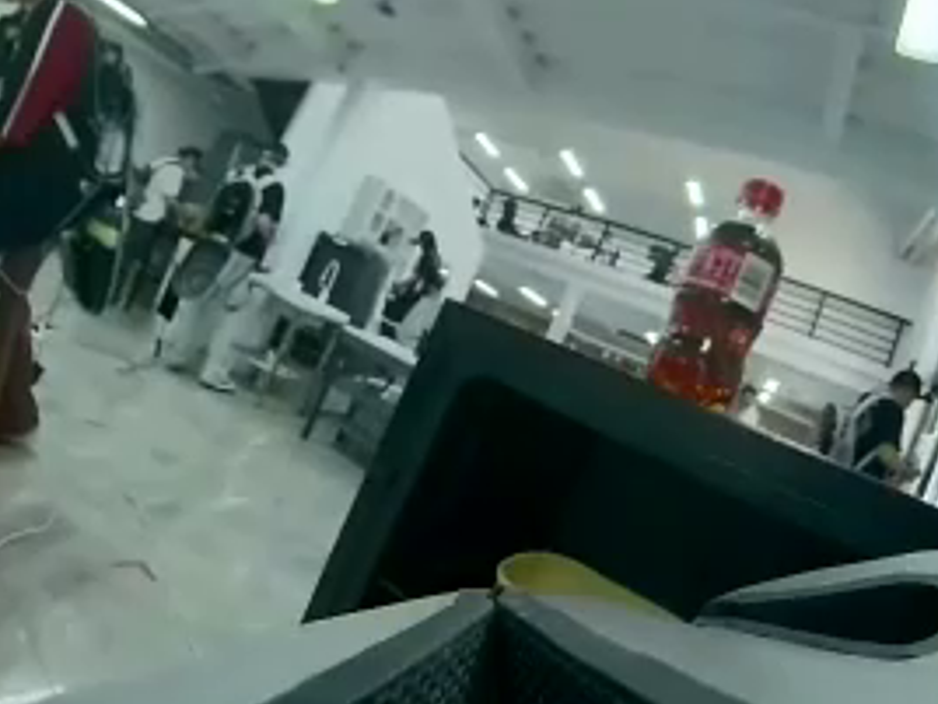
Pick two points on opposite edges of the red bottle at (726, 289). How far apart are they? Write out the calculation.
True size ≈ 5.6 cm
Edges: (683, 273), (769, 305)
Size in pixels = sqrt((769 - 683)^2 + (305 - 273)^2) = 92 px
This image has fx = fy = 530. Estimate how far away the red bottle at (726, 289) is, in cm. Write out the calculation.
Distance = focal length * true size / size in pixels = 530 * 5.6 / 92 = 32.3 cm
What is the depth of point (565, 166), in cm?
460.4
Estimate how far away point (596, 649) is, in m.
0.080
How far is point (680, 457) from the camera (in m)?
0.238
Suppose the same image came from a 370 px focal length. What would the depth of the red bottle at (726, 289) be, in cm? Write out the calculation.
Distance = focal length * true size / size in pixels = 370 * 5.6 / 92 = 22.5 cm
